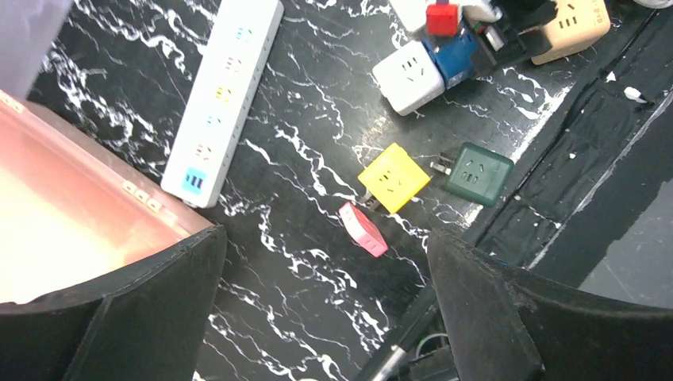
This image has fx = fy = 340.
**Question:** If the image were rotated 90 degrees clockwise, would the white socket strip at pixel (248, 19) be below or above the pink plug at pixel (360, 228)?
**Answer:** above

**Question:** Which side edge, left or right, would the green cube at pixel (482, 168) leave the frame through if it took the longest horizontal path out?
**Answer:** left

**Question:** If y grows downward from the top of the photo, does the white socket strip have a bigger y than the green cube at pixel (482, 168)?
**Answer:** no

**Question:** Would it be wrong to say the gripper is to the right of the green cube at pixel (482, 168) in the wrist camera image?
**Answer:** yes

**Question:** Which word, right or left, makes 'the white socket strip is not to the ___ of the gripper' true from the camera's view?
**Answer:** right

